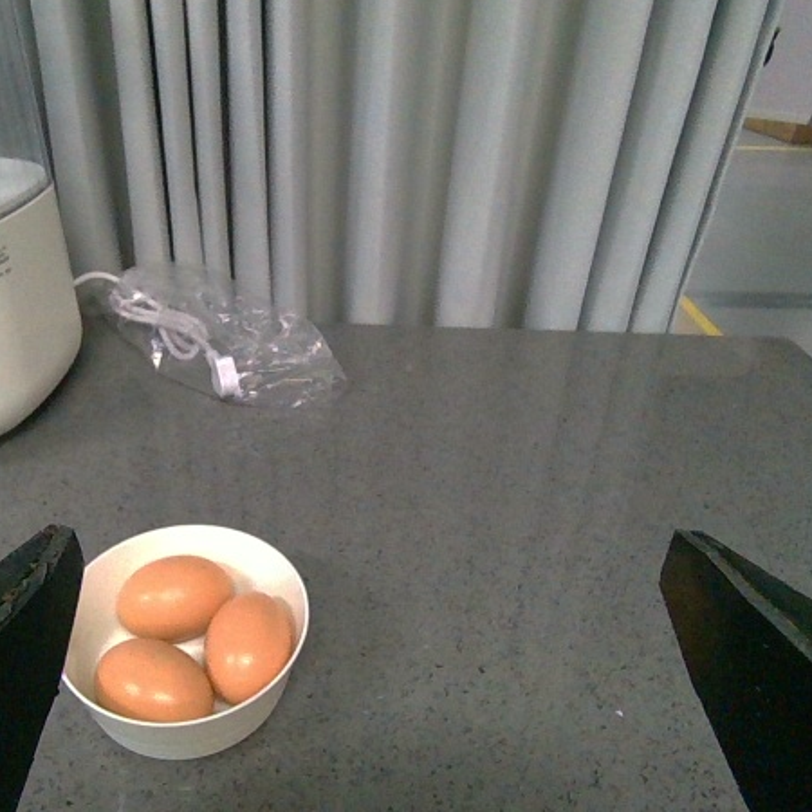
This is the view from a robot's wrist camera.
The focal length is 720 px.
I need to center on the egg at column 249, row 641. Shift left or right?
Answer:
Left.
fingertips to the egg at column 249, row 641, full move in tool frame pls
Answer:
0.032 meters to the left, then 0.197 meters down, then 0.151 meters forward.
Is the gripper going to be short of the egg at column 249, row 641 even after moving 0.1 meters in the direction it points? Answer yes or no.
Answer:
yes
